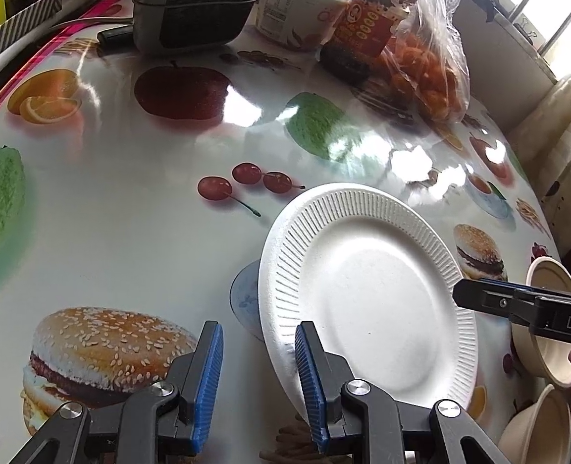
Operator: How far is the red-label jar at <372, 29> from where the picture was taken (centimetres)?
Robot: Approximately 26.2 cm.
Operator: Could you figure out which of the white ribbed paper plate at <372, 291> and the surface at <490, 78> is farther away?
Robot: The surface at <490, 78> is the farther one.
Operator: What distance is the white tub at <297, 5> from the camera at (centimetres)?
Robot: 26.7 cm, roughly.
Operator: What is the range offset of the surface at <446, 283> behind the surface at <256, 275> (centimetres)?
Robot: That's about 4.1 cm.
Operator: camera to the surface at <267, 159> distance pls
[centimetres]
Robot: Looks like 20.6 cm.
